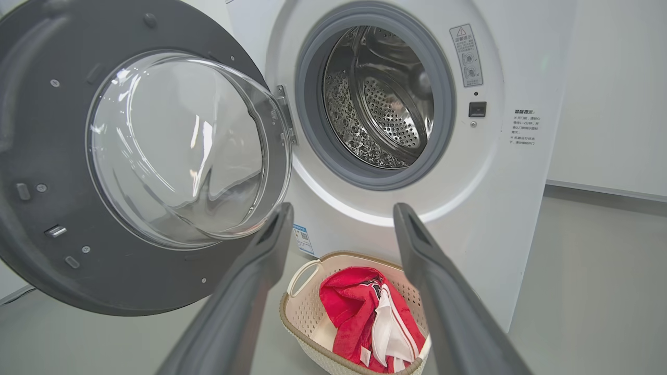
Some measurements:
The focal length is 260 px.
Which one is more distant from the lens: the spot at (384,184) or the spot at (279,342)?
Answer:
The spot at (279,342) lies farther out.
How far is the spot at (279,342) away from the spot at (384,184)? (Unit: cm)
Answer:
approx 45.5 centimetres
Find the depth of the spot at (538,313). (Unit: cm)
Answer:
Around 56.4 centimetres.
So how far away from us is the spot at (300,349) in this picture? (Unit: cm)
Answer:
59.8 centimetres from the camera.
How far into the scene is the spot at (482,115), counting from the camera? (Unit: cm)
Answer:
Roughly 36.6 centimetres from the viewpoint.
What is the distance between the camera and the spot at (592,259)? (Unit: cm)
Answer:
The spot at (592,259) sits about 65.4 centimetres away.
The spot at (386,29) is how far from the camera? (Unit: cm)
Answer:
37.6 centimetres or so.
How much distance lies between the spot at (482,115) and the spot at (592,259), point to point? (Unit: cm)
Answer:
Estimated: 62.7 centimetres.
